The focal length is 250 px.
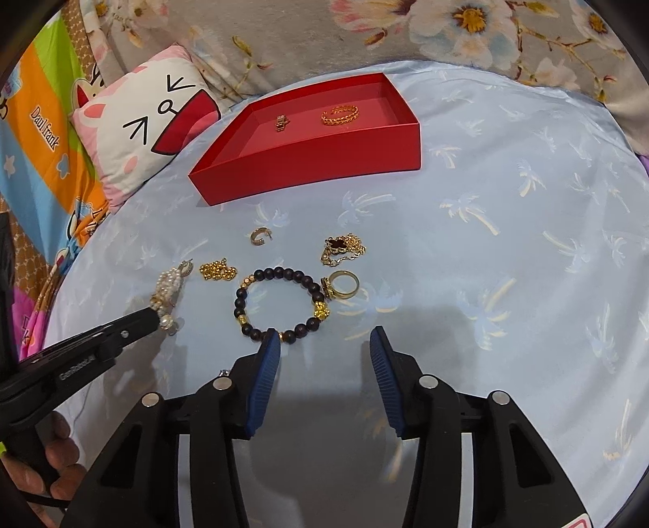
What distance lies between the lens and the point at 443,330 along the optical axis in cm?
12.9

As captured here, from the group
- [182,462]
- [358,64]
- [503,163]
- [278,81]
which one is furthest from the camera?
[278,81]

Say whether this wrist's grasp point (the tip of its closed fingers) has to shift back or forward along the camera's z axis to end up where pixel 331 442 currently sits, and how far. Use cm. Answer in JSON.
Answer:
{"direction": "back", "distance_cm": 2.0}

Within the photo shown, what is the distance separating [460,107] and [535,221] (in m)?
0.225

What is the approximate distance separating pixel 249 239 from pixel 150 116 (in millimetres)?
458

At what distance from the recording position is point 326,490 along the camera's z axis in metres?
0.094

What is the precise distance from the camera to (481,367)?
110mm

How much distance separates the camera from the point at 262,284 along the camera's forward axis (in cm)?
18.1

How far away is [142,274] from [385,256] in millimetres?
261

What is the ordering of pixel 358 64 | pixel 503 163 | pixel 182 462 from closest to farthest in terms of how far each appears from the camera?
pixel 182 462
pixel 503 163
pixel 358 64

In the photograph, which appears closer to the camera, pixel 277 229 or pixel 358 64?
pixel 277 229

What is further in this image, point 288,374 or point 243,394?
point 288,374

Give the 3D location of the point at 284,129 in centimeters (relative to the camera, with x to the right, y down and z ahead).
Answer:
(-6.6, -22.5, 34.6)

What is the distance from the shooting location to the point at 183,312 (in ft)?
0.605

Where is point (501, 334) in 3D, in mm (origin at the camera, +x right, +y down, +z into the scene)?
(101, 35, 116)

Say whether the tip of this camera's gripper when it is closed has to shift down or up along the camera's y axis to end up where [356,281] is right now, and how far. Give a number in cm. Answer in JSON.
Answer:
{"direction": "up", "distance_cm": 3.1}

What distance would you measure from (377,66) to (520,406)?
56.1 cm

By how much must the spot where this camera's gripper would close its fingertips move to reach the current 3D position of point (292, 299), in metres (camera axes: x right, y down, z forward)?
(-0.024, -0.019, 0.037)

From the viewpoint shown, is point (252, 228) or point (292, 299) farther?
point (252, 228)

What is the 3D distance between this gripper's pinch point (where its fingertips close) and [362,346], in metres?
0.022

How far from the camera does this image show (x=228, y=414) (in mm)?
63

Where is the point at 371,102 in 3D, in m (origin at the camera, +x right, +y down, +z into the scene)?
(0.074, -0.277, 0.335)

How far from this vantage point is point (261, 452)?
0.112 metres

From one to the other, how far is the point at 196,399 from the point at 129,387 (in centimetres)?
16.8

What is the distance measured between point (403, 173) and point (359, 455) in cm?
22.6

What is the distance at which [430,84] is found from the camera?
30.2cm

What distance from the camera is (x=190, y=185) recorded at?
0.326 m
